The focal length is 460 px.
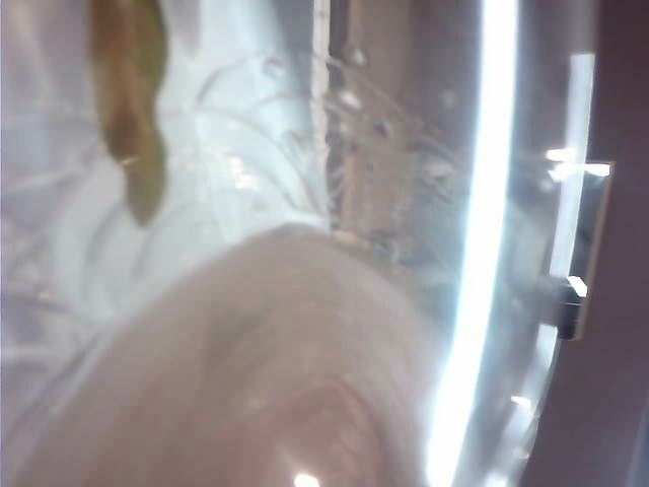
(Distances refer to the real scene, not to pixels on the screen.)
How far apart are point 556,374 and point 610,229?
0.18 meters

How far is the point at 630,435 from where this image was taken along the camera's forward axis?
20.28 inches

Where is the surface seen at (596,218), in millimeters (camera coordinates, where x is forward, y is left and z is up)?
(484, -278, 24)

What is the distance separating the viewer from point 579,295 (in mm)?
507

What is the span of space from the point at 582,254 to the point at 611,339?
0.10 meters

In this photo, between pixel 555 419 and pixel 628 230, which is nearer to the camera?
pixel 628 230

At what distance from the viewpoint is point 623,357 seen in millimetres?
505

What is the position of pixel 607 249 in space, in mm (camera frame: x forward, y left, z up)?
(487, -292, -7)

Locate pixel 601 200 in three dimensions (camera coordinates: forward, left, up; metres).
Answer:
(0.478, -0.280, 0.043)

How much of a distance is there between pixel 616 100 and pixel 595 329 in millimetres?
241

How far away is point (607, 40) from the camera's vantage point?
0.45 m

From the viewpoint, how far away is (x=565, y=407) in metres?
0.54

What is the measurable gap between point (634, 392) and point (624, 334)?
6.8 centimetres

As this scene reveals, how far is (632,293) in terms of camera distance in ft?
1.61

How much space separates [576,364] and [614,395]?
51 millimetres

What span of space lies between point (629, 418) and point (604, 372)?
5.7 centimetres

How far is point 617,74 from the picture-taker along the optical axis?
0.45 metres

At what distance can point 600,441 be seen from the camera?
529mm

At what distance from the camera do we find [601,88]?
0.46 meters
